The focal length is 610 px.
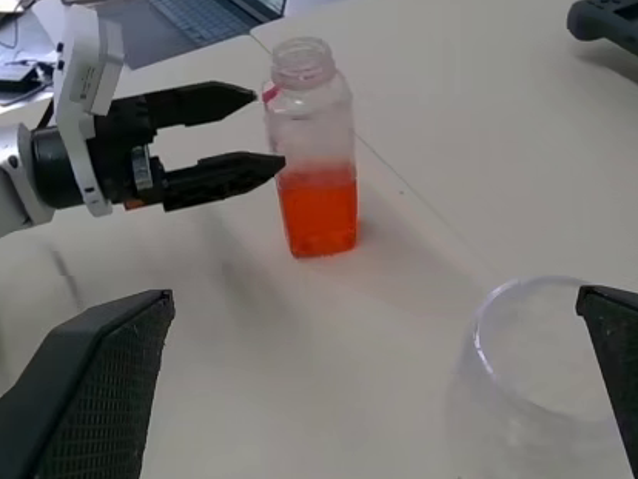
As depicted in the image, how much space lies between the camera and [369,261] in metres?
0.45

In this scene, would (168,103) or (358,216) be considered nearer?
(168,103)

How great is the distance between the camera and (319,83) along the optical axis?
361 millimetres

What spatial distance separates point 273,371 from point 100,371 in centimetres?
32.1

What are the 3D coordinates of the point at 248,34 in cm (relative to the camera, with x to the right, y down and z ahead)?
(-8.3, -24.3, 72.1)

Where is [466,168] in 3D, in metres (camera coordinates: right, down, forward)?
(0.124, -0.060, 0.514)

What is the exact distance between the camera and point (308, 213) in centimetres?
41.8

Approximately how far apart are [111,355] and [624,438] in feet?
0.25

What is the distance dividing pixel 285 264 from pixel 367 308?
0.07 metres

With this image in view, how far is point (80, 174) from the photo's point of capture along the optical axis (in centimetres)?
33.2

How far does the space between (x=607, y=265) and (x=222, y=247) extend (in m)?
0.28

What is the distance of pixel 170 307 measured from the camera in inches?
4.07

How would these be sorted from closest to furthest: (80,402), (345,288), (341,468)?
(80,402) → (341,468) → (345,288)

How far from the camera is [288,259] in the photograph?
455 mm

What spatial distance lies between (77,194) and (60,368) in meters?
0.30

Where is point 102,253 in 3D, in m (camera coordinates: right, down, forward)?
(-0.169, 0.011, 0.473)

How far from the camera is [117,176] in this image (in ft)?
1.13

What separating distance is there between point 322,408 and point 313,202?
0.14 meters

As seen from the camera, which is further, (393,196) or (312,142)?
(393,196)

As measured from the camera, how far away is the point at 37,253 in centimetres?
47.9

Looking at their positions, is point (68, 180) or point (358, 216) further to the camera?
point (358, 216)

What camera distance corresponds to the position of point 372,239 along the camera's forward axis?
0.46 metres

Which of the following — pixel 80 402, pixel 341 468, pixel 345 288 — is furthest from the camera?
pixel 345 288
